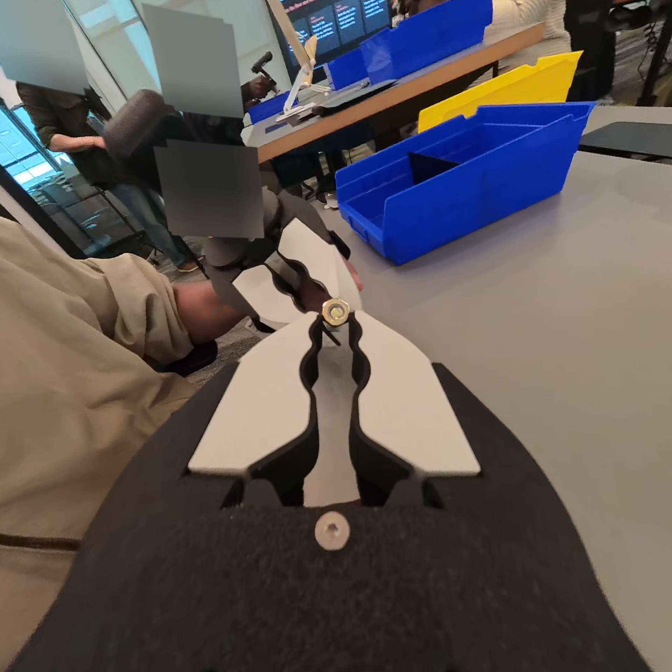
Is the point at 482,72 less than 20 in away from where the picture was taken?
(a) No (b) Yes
a
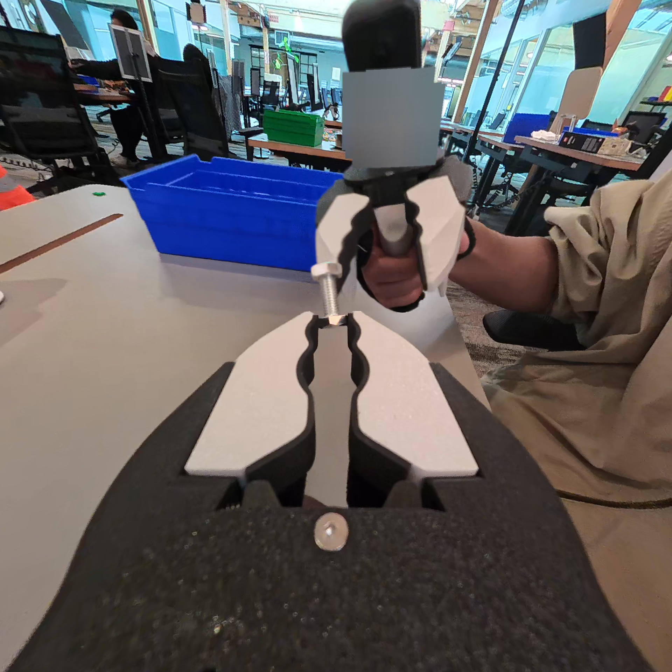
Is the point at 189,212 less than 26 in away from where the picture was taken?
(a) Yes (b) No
a
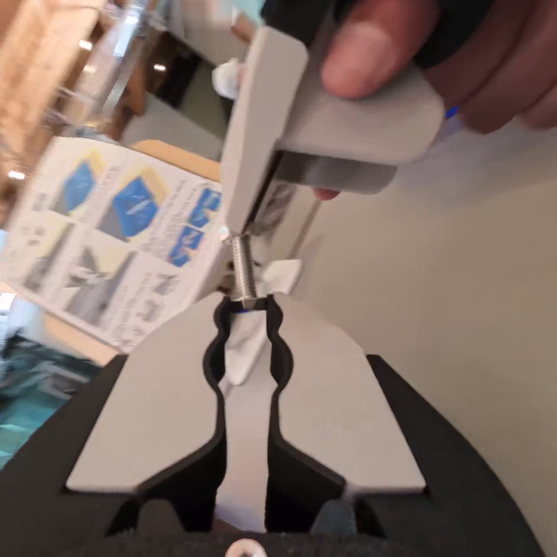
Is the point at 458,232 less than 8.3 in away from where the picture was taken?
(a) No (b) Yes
a
